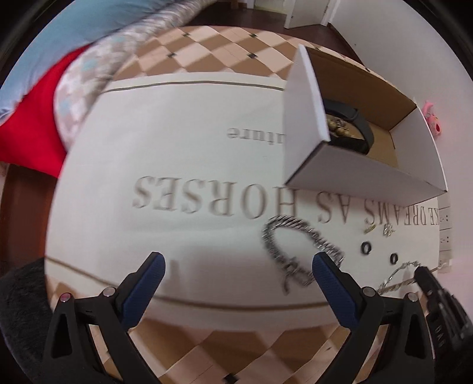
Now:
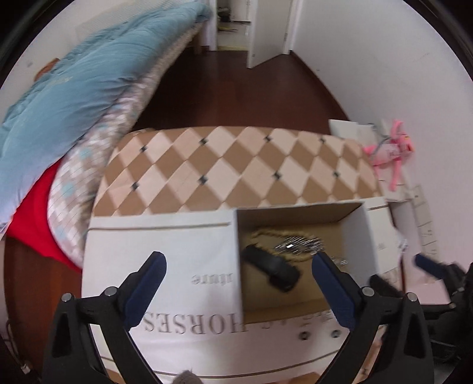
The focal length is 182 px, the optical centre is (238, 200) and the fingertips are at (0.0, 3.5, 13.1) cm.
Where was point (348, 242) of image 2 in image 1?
[403, 150]
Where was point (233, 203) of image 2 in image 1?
[286, 76]
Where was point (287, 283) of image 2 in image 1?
[363, 143]
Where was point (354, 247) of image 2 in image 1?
[411, 155]
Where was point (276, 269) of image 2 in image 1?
[352, 115]
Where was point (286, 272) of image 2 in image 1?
[362, 124]
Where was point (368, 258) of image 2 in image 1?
[431, 163]
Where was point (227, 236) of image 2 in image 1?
[279, 97]
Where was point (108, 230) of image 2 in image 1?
[127, 89]
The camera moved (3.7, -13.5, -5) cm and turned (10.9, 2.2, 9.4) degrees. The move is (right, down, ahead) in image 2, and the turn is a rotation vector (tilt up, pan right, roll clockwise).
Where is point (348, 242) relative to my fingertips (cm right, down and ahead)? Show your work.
Same point in image 1: (403, 150)
Lens distortion: too large to triangulate
Depth by eye ≈ 23.3 cm
Right of the camera ≈ 16.8 cm
Down from the camera ≈ 6.3 cm
Offset = (right, down, depth) - fingertips = (16.8, 6.3, 23.3) - (0.0, 3.5, 13.1) = (16.8, 2.8, 10.2) cm
Between the fingers? no
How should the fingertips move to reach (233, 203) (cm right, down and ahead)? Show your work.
Same point in image 1: (286, 76)
Lens distortion: too large to triangulate
Depth by eye ≈ 27.1 cm
Right of the camera ≈ -0.6 cm
Down from the camera ≈ 0.4 cm
Offset = (right, down, depth) - fingertips = (-0.6, 0.4, 27.1) - (0.0, 3.5, 13.1) = (-0.6, -3.1, 14.0) cm
Between the fingers? no
